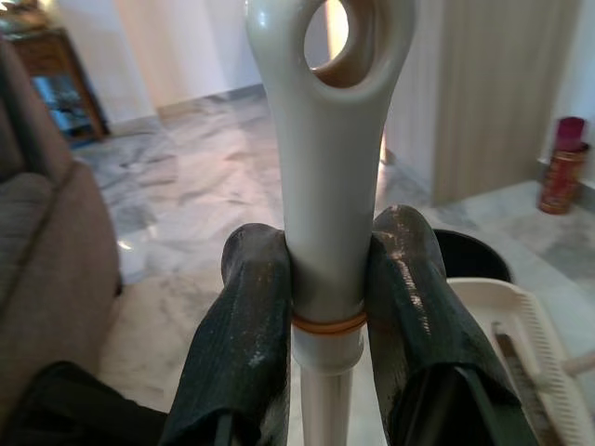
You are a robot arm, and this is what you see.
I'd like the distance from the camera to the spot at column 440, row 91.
114 cm
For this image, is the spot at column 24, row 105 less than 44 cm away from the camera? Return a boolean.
false
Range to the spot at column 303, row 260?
8 cm
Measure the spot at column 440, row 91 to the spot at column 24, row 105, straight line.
111 cm
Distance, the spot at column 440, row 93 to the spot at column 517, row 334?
81 cm
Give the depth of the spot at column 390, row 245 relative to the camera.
8 cm
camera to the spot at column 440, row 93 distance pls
115 cm
